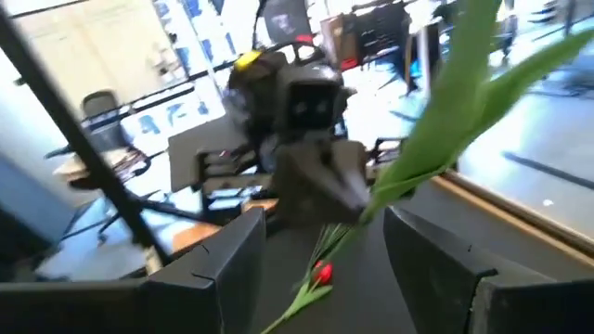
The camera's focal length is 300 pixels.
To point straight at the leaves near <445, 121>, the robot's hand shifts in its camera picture up.
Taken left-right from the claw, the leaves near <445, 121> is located 4 cm to the right.
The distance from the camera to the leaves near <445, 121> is 10 cm.
